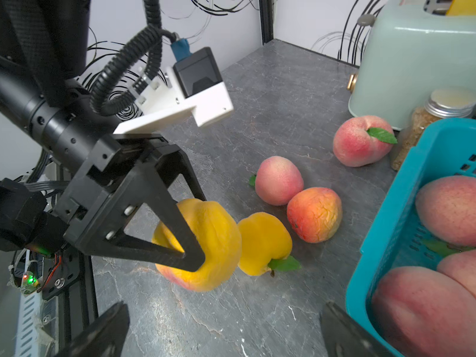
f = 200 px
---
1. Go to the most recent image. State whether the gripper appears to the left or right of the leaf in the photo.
left
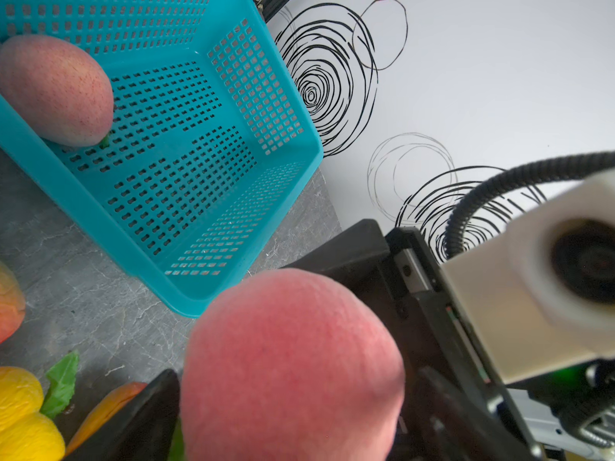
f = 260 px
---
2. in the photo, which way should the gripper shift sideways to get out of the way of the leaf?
right
